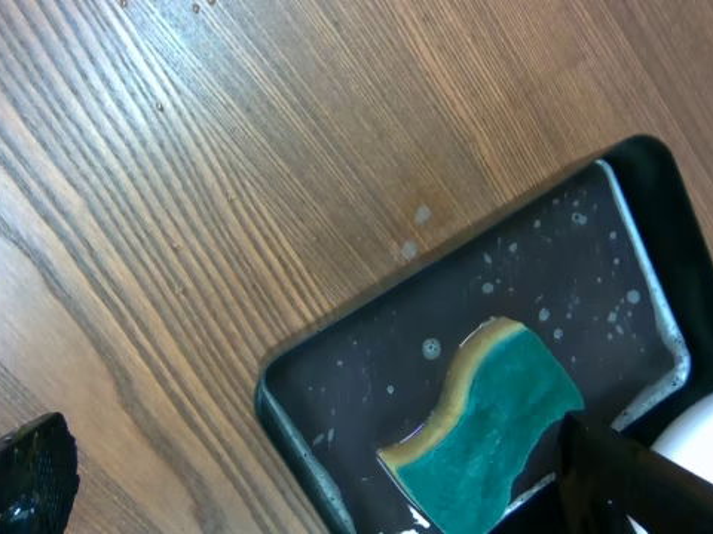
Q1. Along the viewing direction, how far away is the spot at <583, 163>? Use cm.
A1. The depth is 31.0 cm.

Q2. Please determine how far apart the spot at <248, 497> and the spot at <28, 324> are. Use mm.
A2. Around 149 mm, point to point.

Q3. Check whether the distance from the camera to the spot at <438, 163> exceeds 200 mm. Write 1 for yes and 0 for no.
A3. 1

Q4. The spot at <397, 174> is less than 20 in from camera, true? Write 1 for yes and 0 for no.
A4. 1

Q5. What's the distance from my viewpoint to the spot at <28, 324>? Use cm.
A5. Maybe 22.6 cm.

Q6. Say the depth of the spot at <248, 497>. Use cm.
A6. The spot at <248, 497> sits about 26.5 cm away.

